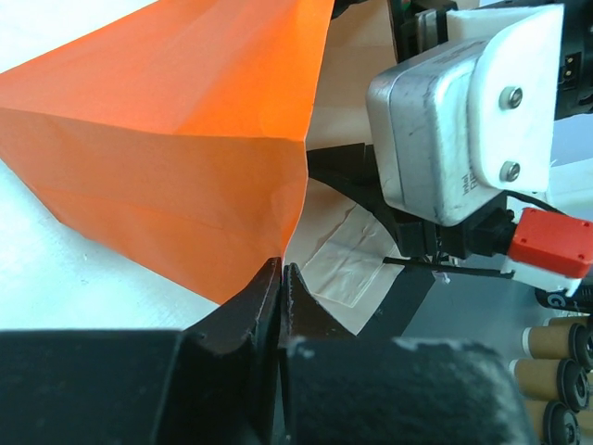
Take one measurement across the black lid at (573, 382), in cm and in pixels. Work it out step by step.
Real size ≈ 8.6 cm
Opposite edges: (573, 361), (573, 410)
Size in the image = 410 - 361 = 49 px
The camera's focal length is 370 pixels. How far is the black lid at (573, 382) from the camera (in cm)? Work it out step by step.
Distance from the camera = focal length · real size / size in the image = 370 · 8.6 / 49 = 64.9 cm
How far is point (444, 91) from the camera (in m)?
0.09
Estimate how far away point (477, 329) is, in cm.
64.4
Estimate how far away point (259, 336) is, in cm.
7.5
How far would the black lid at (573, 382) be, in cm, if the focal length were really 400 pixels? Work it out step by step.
Distance from the camera = focal length · real size / size in the image = 400 · 8.6 / 49 = 70.2 cm
